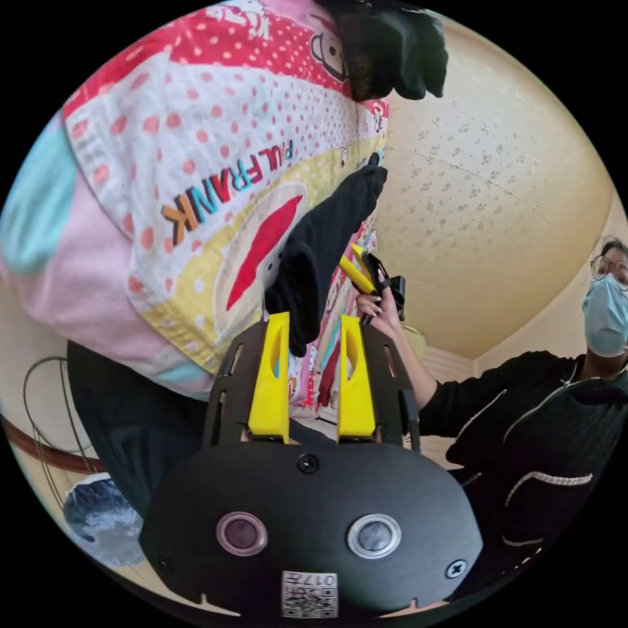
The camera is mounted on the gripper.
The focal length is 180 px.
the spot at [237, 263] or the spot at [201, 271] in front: The spot at [201, 271].
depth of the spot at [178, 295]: 13 cm.
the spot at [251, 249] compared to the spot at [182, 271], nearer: The spot at [182, 271].
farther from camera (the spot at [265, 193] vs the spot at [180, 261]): The spot at [265, 193].
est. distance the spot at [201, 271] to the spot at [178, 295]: 3 cm.
